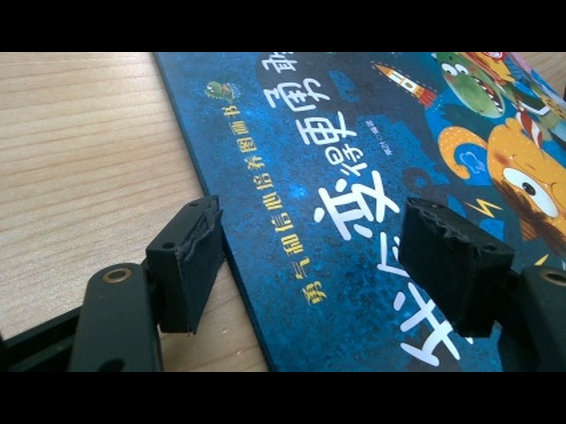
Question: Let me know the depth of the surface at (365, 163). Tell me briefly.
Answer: It's roughly 12.9 cm from the lens.

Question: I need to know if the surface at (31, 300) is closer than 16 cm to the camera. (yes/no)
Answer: yes

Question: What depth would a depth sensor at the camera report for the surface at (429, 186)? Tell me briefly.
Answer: About 13.6 cm from the camera.

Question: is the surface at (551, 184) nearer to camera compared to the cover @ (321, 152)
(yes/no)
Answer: no

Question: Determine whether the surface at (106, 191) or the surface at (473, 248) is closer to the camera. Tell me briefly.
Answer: The surface at (473, 248) is closer.

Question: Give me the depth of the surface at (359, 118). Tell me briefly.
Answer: Roughly 14.9 cm from the viewpoint.

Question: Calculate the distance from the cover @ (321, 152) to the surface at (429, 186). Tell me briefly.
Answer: Somewhere around 5.6 cm.

